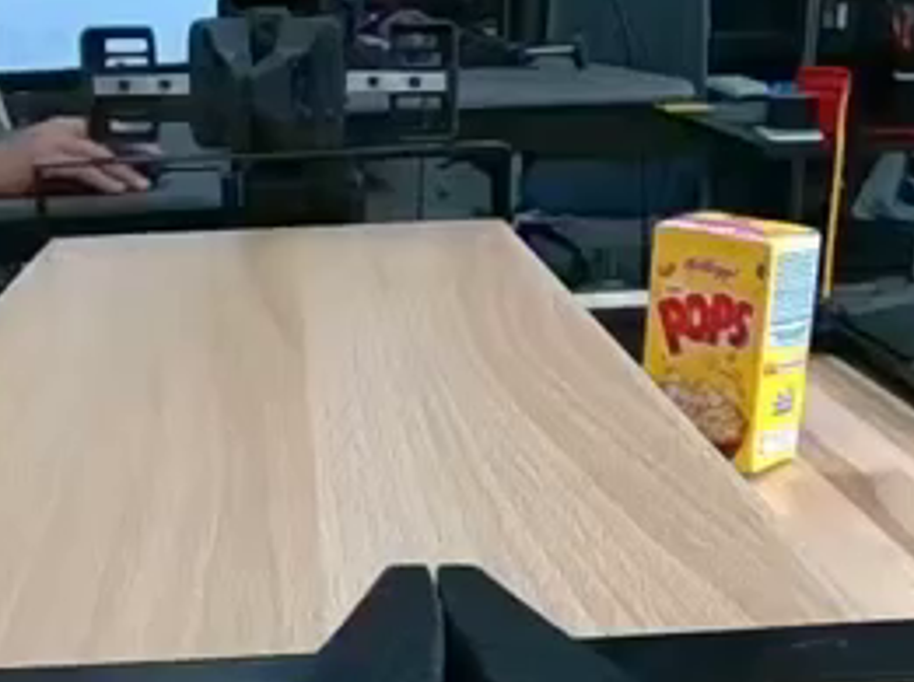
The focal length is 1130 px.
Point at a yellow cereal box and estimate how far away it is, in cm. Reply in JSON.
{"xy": [730, 264], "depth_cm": 57.6}
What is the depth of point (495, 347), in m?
0.31
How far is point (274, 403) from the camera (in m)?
0.28
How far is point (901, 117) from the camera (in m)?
2.34
